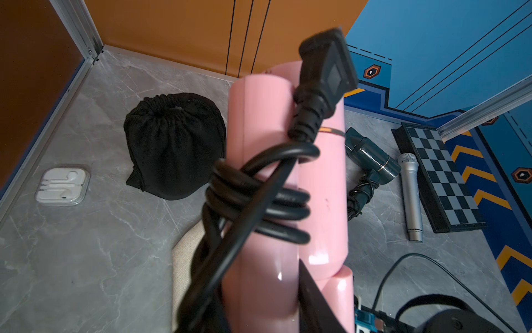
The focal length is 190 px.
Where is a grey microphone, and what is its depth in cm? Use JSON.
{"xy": [407, 161], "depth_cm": 53.4}
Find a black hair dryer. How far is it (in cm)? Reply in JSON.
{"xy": [381, 168], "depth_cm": 47.3}
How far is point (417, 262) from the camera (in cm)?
45.5
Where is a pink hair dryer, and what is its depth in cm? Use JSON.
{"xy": [270, 276], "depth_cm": 6.6}
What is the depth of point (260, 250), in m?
0.067
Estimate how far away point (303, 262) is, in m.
0.088
